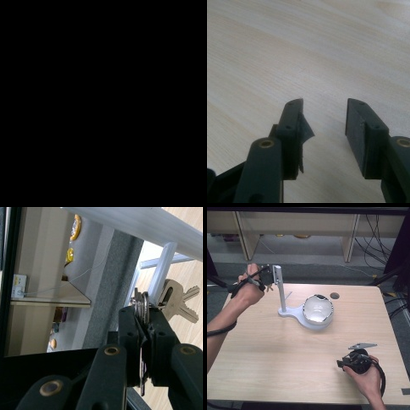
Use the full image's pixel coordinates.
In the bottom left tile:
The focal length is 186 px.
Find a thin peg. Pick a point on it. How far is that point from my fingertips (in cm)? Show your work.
Where the fingertips would meet: at (139, 320), depth ~ 11.4 cm
Thin peg: at (162, 272), depth ~ 10.8 cm
Forward = object depth - fingertip depth = 10.8 - 11.4 = -0.6 cm
Right of the fingertips ~ 1.3 cm
Down from the fingertips ~ -2.8 cm
Distance = sqrt(forward**2 + right**2 + down**2) = sqrt((-0.6)**2 + 1.3**2 + (-2.8)**2) = 3.1 cm
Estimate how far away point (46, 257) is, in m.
1.510
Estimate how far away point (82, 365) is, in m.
1.477
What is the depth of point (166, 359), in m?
0.080
